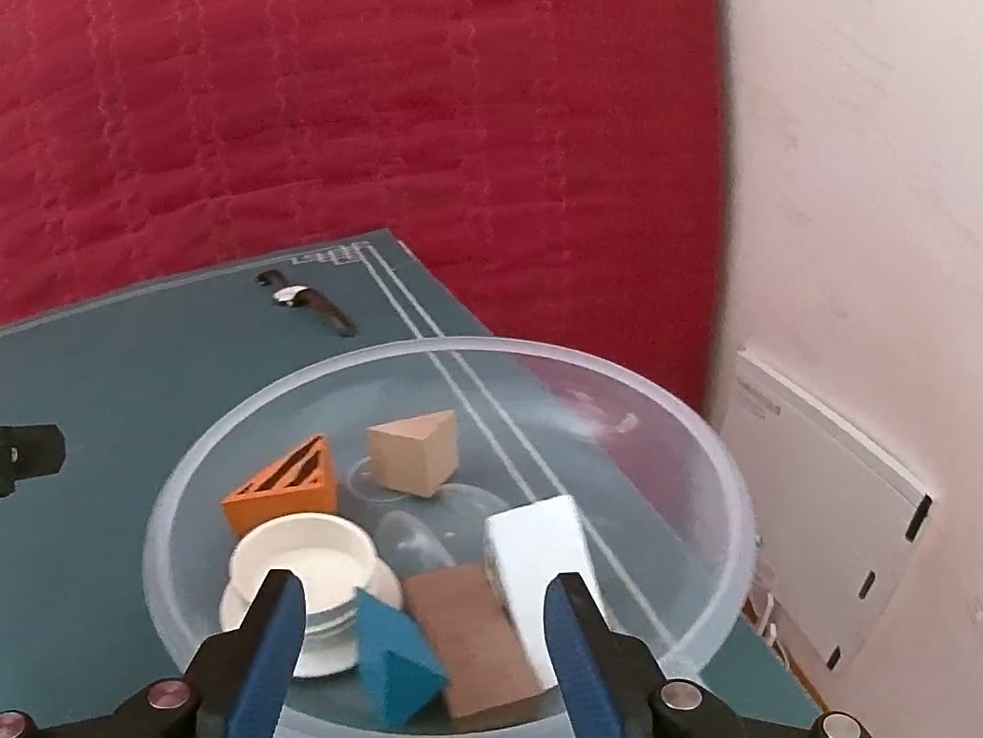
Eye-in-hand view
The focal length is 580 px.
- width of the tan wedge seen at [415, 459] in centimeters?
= 3.9
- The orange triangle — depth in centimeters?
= 21.4
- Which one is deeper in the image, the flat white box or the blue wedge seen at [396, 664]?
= flat white box
